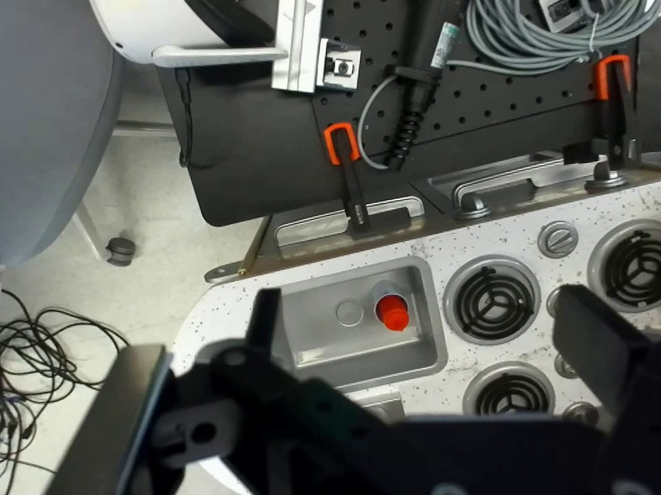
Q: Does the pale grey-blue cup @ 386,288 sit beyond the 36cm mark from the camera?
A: Yes
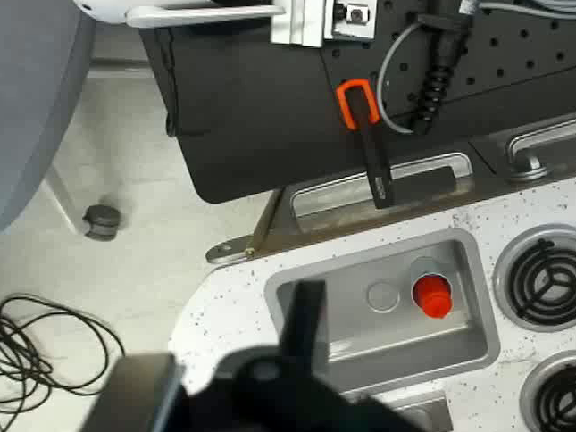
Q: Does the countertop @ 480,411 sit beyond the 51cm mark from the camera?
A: Yes
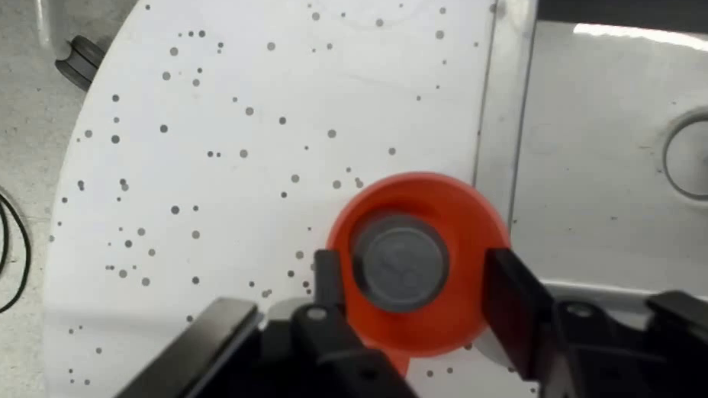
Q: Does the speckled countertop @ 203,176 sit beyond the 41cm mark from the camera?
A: No
